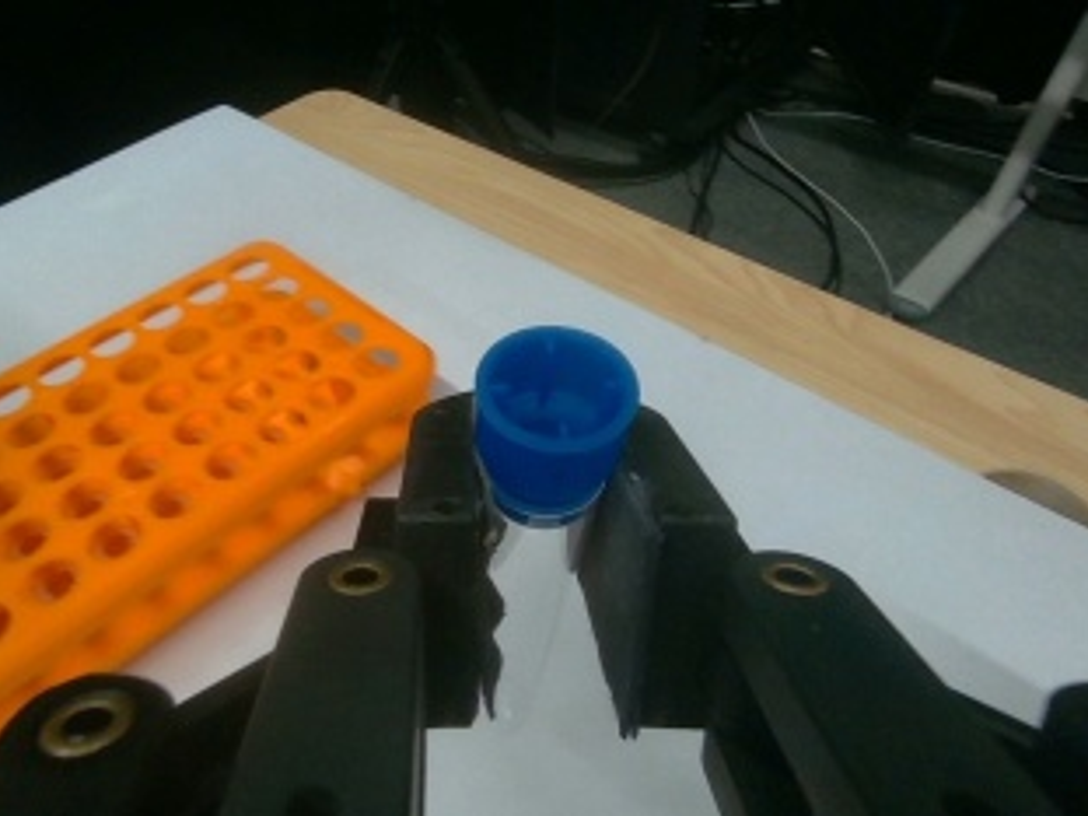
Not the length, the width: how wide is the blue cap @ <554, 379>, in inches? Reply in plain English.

Width-wise, the blue cap @ <554, 379> comes in at 0.6 in.

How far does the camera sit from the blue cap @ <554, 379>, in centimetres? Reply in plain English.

The blue cap @ <554, 379> is at a depth of 8.6 cm.

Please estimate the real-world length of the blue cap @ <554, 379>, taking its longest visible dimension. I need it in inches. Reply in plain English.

The estimate for the length of the blue cap @ <554, 379> is 0.9 in.

